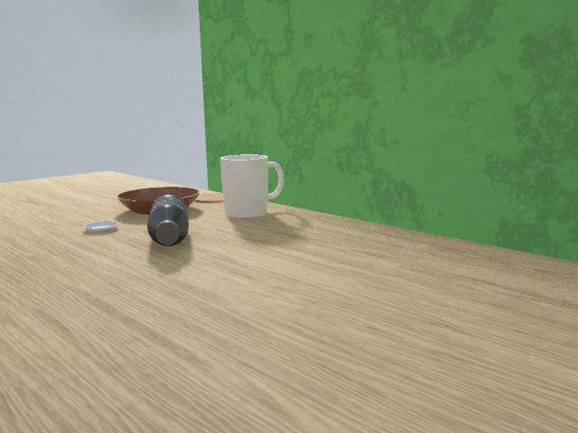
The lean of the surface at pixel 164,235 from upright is 0 deg.
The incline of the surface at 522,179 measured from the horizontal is 90 deg.
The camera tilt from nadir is 78 deg.
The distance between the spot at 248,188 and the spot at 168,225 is 23 centimeters.
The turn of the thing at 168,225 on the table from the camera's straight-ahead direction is 11 deg.
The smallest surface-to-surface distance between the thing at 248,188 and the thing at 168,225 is 10 centimeters.
